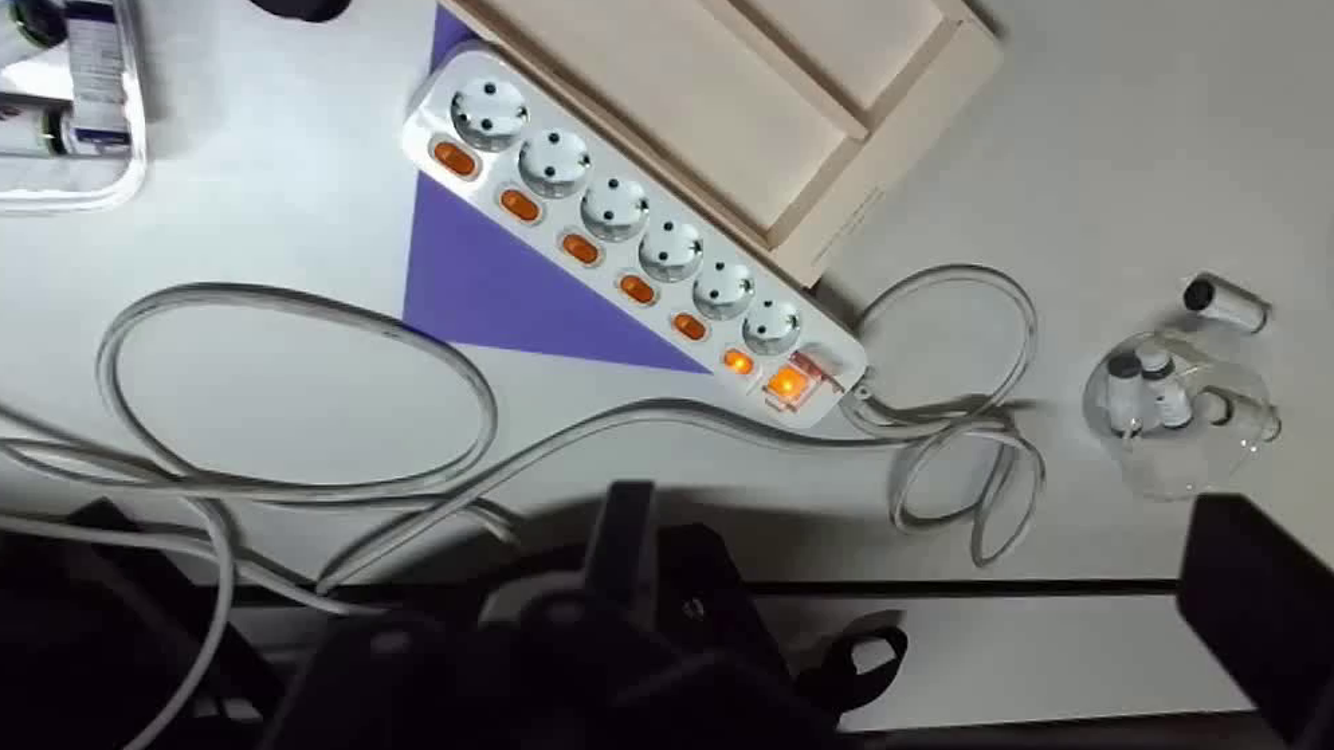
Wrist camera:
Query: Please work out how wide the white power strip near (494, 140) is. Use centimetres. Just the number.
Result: 7.4
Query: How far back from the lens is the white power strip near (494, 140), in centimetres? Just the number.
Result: 53.4
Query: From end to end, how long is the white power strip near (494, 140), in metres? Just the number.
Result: 0.314
